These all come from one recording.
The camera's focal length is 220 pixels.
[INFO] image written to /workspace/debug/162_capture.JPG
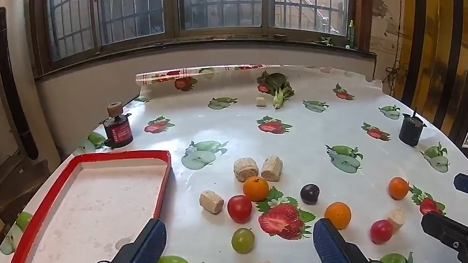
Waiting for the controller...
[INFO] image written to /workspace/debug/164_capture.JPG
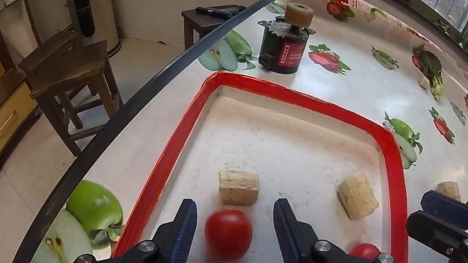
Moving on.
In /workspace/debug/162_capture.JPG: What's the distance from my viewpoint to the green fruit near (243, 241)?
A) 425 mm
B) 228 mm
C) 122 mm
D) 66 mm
B
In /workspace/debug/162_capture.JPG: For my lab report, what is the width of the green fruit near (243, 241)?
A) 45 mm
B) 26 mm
B
